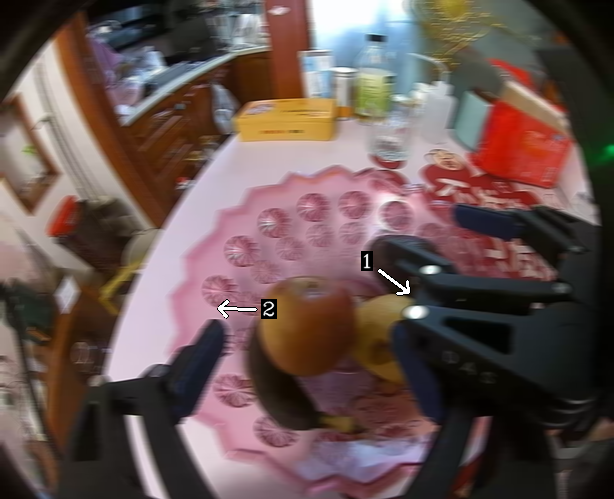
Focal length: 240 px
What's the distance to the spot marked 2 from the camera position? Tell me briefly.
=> Looks like 18.5 centimeters.
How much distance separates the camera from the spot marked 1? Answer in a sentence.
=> It's 16.9 centimeters away.
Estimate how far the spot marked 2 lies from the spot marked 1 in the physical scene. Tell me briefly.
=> 15.2 centimeters
